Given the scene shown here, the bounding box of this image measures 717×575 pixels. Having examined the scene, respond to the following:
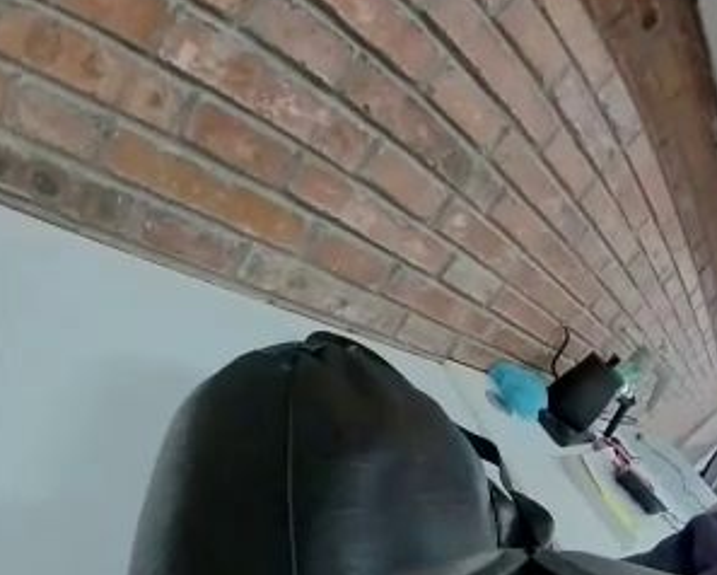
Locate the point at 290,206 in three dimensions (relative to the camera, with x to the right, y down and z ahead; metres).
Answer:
(-0.078, -0.092, 0.455)

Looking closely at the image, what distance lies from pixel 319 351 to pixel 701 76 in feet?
2.365

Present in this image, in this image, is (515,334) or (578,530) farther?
(515,334)

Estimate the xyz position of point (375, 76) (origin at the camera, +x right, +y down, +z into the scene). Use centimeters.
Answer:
(0.4, -22.6, 39.7)

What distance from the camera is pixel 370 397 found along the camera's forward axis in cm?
21.0

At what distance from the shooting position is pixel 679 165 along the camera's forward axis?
514 mm

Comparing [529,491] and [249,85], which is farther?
[529,491]

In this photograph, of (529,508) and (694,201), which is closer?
(529,508)

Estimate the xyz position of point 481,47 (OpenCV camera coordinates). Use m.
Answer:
(0.115, -0.284, 0.392)

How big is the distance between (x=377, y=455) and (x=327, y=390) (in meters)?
0.048

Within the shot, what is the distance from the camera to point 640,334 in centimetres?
79.9

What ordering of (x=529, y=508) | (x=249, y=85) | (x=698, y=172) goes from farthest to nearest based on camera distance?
(x=698, y=172) → (x=249, y=85) → (x=529, y=508)

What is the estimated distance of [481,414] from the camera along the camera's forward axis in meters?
0.552

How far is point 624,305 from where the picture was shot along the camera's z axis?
0.705 metres

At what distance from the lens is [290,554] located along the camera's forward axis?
117mm

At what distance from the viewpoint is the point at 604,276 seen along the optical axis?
2.089 ft

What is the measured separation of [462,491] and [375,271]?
36.8cm

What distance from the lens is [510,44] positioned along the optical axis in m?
0.392

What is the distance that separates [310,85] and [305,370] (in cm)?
31.0

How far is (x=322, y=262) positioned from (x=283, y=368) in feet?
0.974

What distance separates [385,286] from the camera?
53.9 centimetres

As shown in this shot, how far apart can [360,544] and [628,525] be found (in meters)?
0.652

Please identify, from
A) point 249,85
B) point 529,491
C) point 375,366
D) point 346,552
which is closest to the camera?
point 346,552
